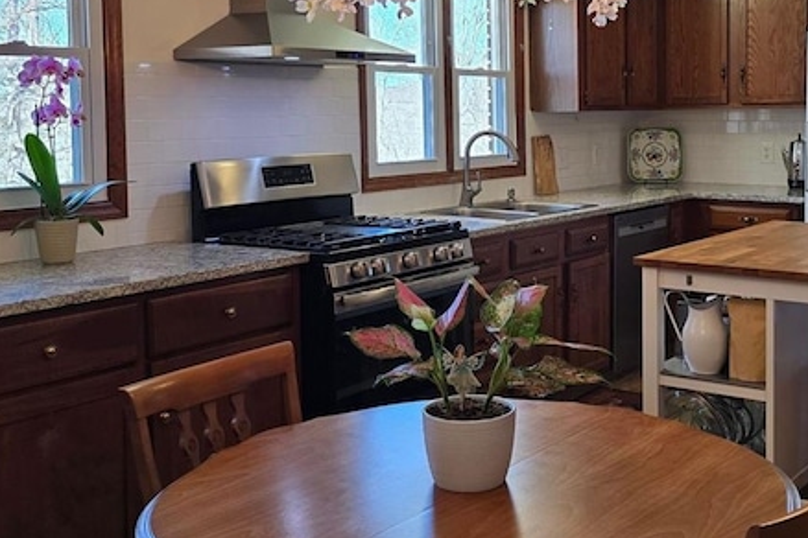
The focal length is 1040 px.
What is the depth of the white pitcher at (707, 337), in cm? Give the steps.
Endpoints: (705, 298), (705, 377)
True span ≈ 25.3 cm
Apparent span = 377 - 298 = 79 px
Distance from the camera = focal length · true span / apparent span = 1040 · 25.3 / 79 = 333.1 cm
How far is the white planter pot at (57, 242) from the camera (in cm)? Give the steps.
Endpoints: (57, 218), (57, 266)
True span ≈ 14.6 cm
Apparent span = 266 - 218 = 48 px
Distance from the camera = focal length · true span / apparent span = 1040 · 14.6 / 48 = 316.3 cm
